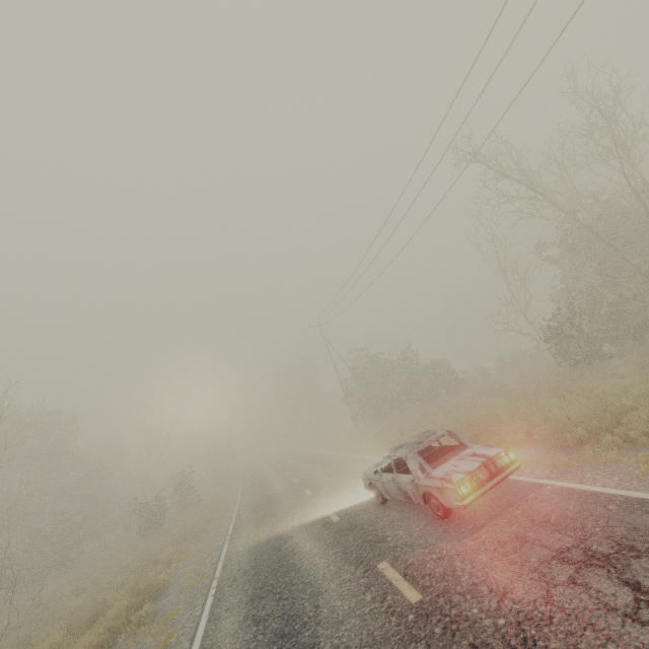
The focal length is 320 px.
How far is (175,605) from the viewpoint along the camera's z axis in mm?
9078

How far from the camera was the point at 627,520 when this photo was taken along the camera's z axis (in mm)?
4434

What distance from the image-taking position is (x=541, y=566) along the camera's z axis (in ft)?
13.8

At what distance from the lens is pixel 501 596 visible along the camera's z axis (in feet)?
13.1

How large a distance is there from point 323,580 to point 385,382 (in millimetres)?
25154

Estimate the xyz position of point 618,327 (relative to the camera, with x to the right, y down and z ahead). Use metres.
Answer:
(13.10, 0.11, 14.48)

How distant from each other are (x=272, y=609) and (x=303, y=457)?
2398 cm

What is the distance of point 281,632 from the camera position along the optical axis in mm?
5305

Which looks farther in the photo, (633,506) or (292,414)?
(292,414)

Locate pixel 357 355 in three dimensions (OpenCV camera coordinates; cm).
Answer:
(350, 328, 3444)

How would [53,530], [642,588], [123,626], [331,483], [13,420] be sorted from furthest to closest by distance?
[13,420] → [53,530] → [331,483] → [123,626] → [642,588]

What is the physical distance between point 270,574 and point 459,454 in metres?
5.30

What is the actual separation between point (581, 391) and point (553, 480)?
547 centimetres

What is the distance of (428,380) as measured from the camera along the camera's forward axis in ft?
92.3

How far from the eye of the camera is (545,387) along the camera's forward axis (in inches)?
542

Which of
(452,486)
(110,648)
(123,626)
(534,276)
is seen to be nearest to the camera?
(452,486)

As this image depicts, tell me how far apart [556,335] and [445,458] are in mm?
11074

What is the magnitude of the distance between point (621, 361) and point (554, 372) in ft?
19.8

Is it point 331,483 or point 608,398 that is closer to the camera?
point 608,398

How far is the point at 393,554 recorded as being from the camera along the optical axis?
607cm

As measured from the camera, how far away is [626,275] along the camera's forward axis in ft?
46.3

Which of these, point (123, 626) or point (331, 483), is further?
point (331, 483)
